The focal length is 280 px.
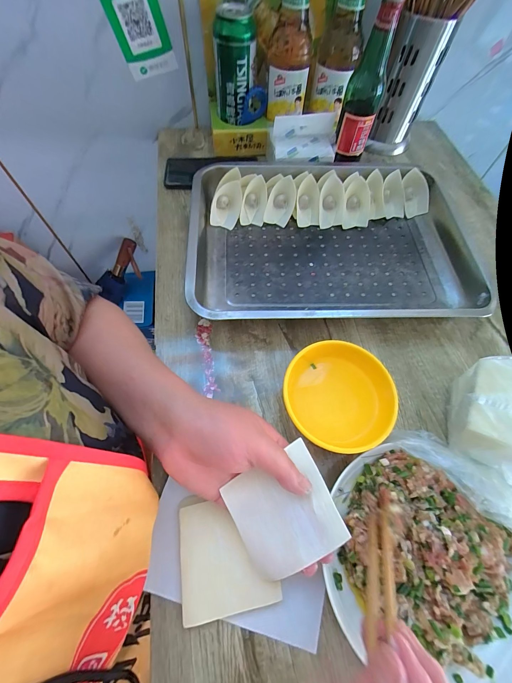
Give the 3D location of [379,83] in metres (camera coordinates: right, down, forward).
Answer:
(0.180, -0.376, 0.410)

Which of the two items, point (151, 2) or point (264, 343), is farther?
point (151, 2)

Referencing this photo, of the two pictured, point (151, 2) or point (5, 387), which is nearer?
point (5, 387)

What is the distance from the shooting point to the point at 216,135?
50.9cm

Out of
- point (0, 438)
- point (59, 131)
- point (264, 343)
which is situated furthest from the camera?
point (59, 131)

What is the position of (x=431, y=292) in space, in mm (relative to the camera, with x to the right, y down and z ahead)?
(253, -71, 405)

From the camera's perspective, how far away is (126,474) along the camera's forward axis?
7.94 inches

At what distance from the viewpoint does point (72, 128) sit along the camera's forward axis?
1.799ft

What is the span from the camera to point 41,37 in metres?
0.426

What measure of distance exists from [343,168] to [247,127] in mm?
195

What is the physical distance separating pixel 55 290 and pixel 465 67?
80.6 cm

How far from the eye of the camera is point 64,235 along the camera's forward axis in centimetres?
73.7

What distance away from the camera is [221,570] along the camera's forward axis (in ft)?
0.808

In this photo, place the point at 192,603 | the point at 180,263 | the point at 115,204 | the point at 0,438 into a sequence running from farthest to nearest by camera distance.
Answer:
1. the point at 115,204
2. the point at 180,263
3. the point at 192,603
4. the point at 0,438

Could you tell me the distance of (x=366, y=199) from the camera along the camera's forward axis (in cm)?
45.7

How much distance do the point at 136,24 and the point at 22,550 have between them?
0.667 meters

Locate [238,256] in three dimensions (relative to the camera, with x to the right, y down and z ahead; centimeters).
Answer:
(-2.6, -12.8, 42.2)

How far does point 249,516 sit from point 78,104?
0.720 metres

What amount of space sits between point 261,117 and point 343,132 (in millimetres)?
164

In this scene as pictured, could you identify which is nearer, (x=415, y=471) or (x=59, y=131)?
(x=415, y=471)

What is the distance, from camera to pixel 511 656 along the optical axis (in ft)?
0.720

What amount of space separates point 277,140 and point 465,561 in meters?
0.593

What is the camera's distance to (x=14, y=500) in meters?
0.151
